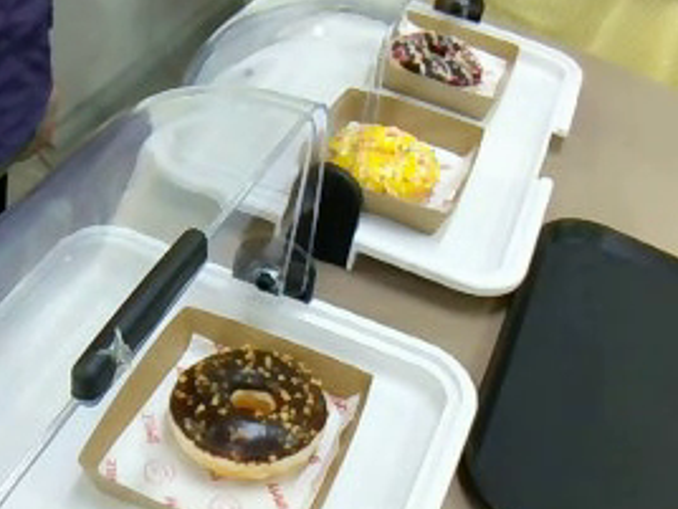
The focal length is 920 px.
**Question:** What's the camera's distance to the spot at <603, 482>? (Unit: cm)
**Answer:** Estimated at 57.6 cm.

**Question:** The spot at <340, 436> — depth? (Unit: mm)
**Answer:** Somewhere near 540 mm.

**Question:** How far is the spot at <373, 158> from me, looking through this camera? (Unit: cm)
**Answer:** That's 74.1 cm.

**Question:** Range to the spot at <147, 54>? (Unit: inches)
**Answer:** Looks like 85.4 in.

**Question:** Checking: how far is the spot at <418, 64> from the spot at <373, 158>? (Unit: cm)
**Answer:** Around 19.5 cm, point to point.

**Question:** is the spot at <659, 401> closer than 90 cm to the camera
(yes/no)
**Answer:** Yes

